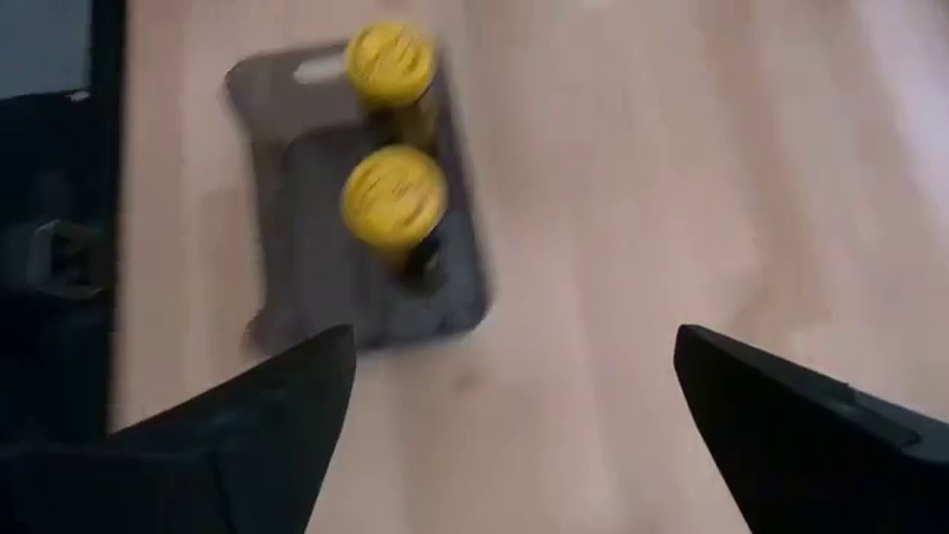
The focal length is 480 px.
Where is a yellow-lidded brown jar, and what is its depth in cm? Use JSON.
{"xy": [390, 52], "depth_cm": 26.2}
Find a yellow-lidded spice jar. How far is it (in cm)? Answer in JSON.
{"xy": [393, 190], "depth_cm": 24.1}
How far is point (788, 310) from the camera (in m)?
0.344
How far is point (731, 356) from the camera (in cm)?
8.8
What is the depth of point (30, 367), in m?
0.325
